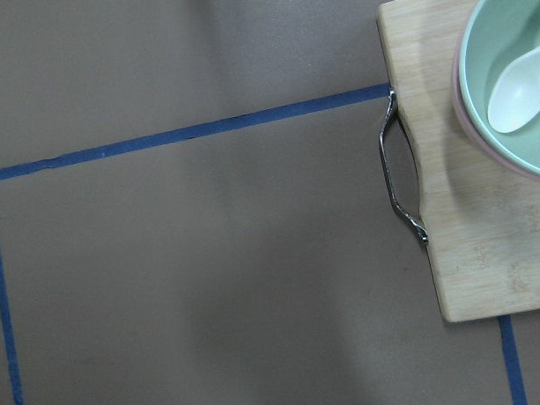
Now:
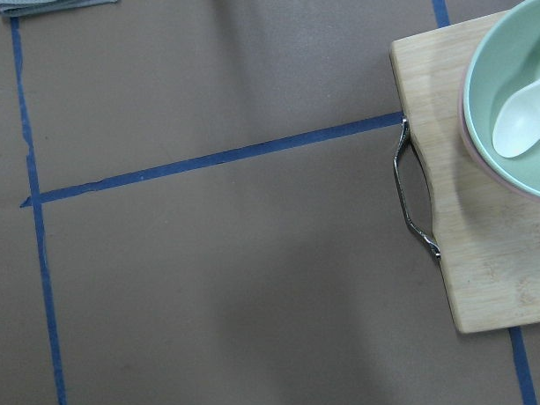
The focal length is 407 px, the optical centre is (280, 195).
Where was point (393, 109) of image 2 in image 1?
[379, 80]
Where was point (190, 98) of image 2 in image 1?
[157, 65]
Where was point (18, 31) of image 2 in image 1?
out of view
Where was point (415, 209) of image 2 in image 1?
[401, 190]
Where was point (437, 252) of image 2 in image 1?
[424, 236]
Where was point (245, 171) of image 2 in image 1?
[217, 147]
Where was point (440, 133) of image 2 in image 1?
[431, 106]
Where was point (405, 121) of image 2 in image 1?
[393, 93]
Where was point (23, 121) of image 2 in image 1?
out of view
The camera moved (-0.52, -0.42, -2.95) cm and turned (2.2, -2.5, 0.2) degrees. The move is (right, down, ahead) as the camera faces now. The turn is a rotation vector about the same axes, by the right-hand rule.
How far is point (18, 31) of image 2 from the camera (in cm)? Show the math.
In image 1: out of view, so can't triangulate
Estimated depth ~ 41.3 cm
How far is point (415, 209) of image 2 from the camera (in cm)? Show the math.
In image 1: (401, 190)
Lens distortion: small
With the camera's turn undone = (401, 190) rotated by (-2.2, 2.5, -0.2) degrees = (421, 205)
Parallax in x = 421 - 415 = 6 px, too small to triangulate
Estimated depth ~ 33.6 cm
